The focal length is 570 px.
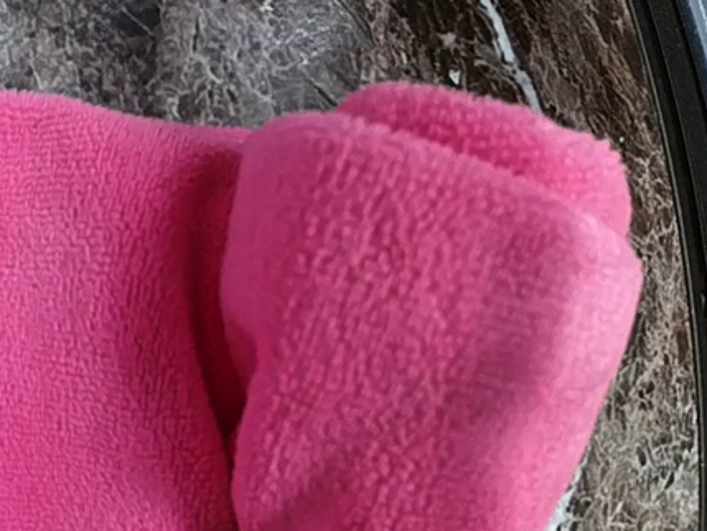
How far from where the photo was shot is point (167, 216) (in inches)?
3.08

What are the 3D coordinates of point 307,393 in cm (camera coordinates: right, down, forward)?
(-0.5, 1.3, 5.7)

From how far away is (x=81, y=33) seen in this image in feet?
0.33

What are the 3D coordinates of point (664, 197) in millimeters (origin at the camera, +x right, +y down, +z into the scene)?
(112, -25, 182)

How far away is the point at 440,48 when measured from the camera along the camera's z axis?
5.62 inches

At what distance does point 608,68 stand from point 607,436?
125mm

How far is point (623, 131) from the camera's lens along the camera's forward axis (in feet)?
0.58

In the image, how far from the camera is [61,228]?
7.6cm

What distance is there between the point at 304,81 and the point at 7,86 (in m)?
0.07

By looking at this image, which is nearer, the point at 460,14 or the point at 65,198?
the point at 65,198

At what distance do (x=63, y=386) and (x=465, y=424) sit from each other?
56mm

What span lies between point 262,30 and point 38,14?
0.166 ft

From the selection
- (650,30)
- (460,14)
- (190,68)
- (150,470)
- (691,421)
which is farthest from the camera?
(650,30)

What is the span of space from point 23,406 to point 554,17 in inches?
7.14

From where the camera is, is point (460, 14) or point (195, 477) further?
point (460, 14)

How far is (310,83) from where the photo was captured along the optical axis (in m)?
0.12

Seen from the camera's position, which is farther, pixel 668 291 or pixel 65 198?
pixel 668 291

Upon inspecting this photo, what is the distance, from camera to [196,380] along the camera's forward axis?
0.249 ft

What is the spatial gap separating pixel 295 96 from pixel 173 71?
28 millimetres

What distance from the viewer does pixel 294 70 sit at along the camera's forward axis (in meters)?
0.12

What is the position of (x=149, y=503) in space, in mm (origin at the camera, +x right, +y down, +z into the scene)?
(-29, 33, 72)

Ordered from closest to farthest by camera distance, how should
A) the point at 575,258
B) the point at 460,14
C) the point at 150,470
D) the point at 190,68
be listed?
the point at 575,258
the point at 150,470
the point at 190,68
the point at 460,14

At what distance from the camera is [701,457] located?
17.8 centimetres
